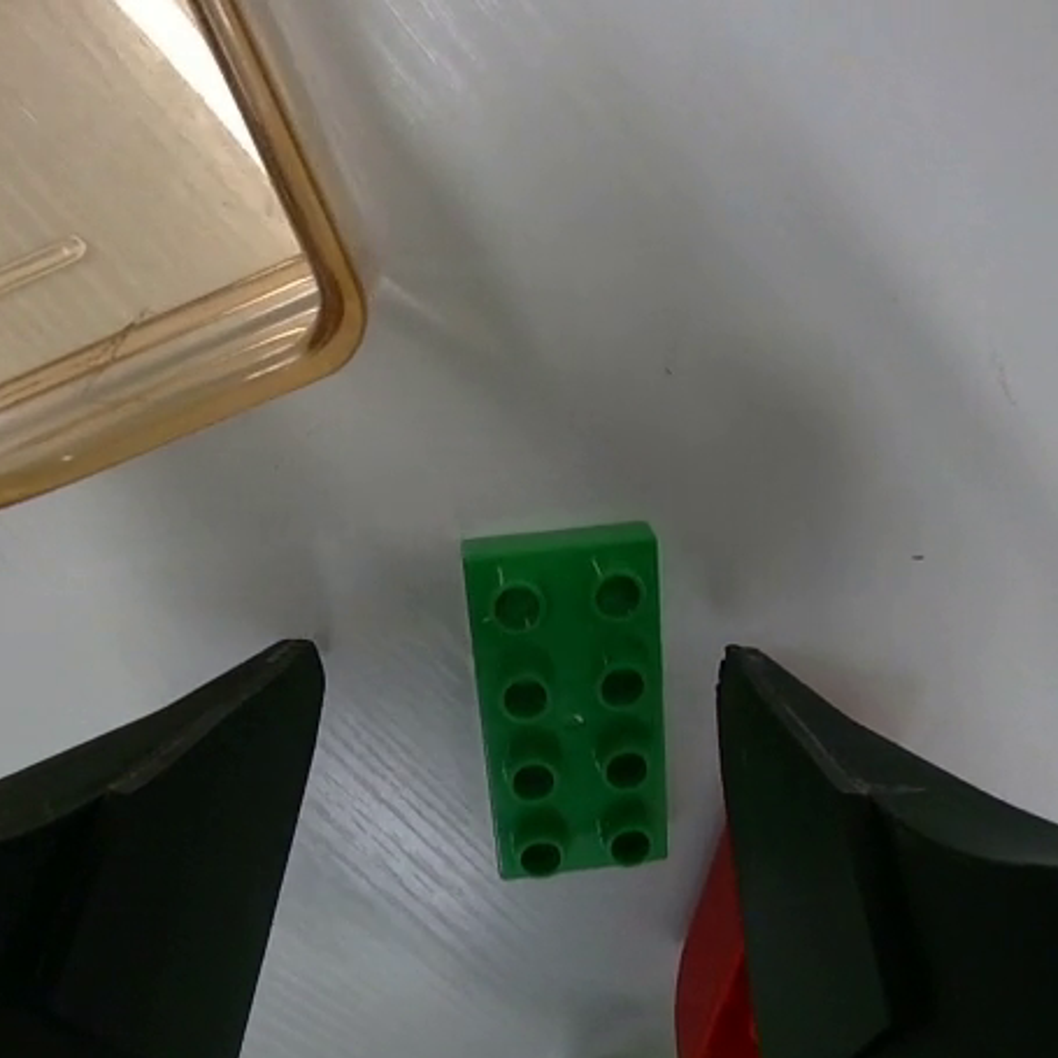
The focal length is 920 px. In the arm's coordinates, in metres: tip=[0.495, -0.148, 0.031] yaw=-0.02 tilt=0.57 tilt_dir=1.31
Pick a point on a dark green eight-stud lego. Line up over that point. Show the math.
Dark green eight-stud lego: at (566, 698)
Spot straight below the gripper: (502, 668)
Gap right in the image ≈ 0.011 m
Gap up in the image ≈ -0.007 m
Image right, in the arm's axes = (cos(yaw), sin(yaw)) = (cos(-0.02), sin(-0.02)) = (1.000, -0.020)
Image up, in the arm's axes = (-sin(yaw), cos(yaw)) = (0.020, 1.000)
Move = gap right · image right + gap up · image up = 0.011 · (1.000, -0.020) + (-0.007) · (0.020, 1.000) = (0.011, -0.007) m
Target = tip + move = (0.495, -0.148) + (0.011, -0.007) = (0.506, -0.155) m
Length of the move = √(0.011² + (-0.007)²) = 0.013 m
Already lined up (within 0.02 m)? 0.013 < 0.02, so yes
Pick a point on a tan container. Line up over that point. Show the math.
Tan container: at (322, 298)
Spot straight below the gripper: (502, 668)
Gap right in the image ≈ -0.025 m
Gap up in the image ≈ 0.058 m
Image right, in the arm's axes = (cos(yaw), sin(yaw)) = (cos(-0.02), sin(-0.02)) = (1.000, -0.020)
Image up, in the arm's axes = (-sin(yaw), cos(yaw)) = (0.020, 1.000)
Move = gap right · image right + gap up · image up = -0.025 · (1.000, -0.020) + 0.058 · (0.020, 1.000) = (-0.024, 0.059) m
Target = tip + move = (0.495, -0.148) + (-0.024, 0.059) = (0.471, -0.089) m
Length of the move = √((-0.024)² + 0.059²) = 0.064 m
Already lined up (within 0.02 m)? 0.064 ≥ 0.02, so no
